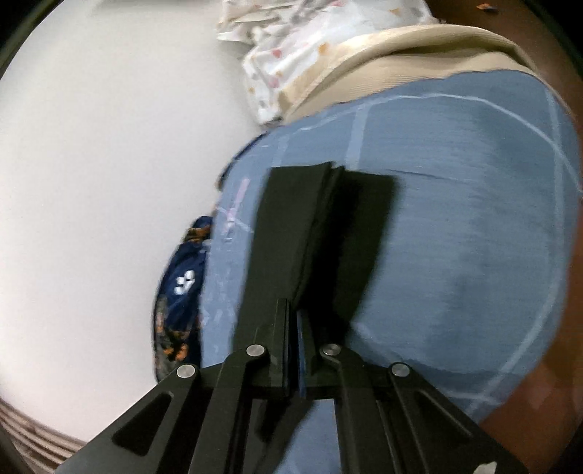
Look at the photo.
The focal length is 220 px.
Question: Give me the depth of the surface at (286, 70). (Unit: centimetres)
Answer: Approximately 38.8 cm.

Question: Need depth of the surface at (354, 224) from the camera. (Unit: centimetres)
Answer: Approximately 11.4 cm.

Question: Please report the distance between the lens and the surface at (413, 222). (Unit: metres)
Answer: Approximately 0.083 m.

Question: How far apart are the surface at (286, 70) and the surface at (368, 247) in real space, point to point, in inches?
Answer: Approximately 19.3 in.

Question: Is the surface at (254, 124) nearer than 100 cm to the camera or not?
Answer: Yep.

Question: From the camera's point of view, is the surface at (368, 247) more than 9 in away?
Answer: Nope.

